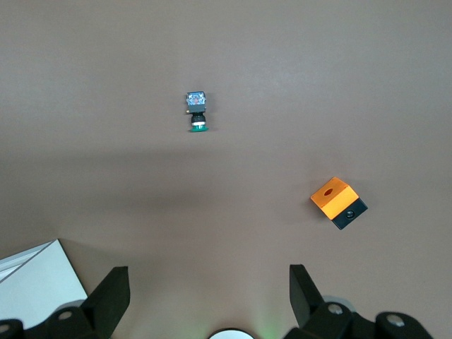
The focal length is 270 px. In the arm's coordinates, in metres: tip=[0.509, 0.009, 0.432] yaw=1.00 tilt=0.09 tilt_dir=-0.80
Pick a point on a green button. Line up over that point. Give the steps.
Green button: at (196, 111)
Going straight down, the gripper lands at: (224, 156)
Gap right in the image: about -0.054 m
Gap up in the image: about 0.096 m
Image right, in the arm's axes = (cos(yaw), sin(yaw)) = (cos(1.00), sin(1.00)) = (0.540, 0.841)
Image up, in the arm's axes = (-sin(yaw), cos(yaw)) = (-0.841, 0.540)
Move = gap right * image right + gap up * image up = -0.054 * (0.540, 0.841) + 0.096 * (-0.841, 0.540) = (-0.110, 0.006) m
Goal = tip + move = (0.509, 0.009) + (-0.110, 0.006) = (0.399, 0.015) m
Distance to move = sqrt((-0.110)^2 + 0.006^2) = 0.110 m
Lined up to begin with (within 0.02 m)? 0.110 >= 0.02, so no
